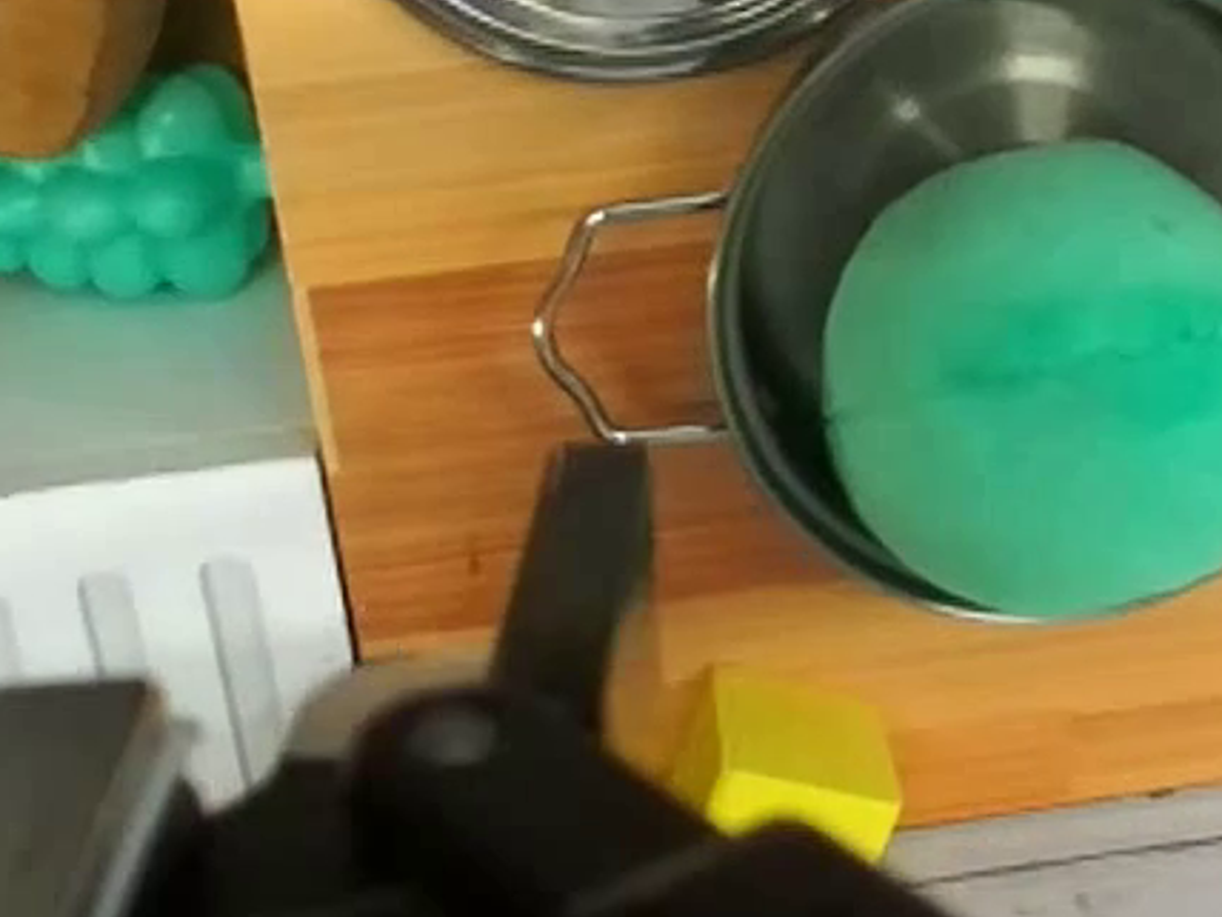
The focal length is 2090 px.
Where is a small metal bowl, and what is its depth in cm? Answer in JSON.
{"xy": [1083, 47], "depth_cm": 30.0}
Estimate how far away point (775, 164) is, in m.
0.297
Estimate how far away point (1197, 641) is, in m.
0.351
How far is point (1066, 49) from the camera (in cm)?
30.1
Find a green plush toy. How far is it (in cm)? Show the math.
Pixel: (1072, 332)
Opposite edges: (1008, 156), (1144, 599)
Size in pixels = √((1144 - 1008)² + (599 - 156)²) = 463 px
Real size ≈ 6.2 cm
Depth = focal length · real size / size in pixels = 2090 · 6.2 / 463 = 28.0 cm
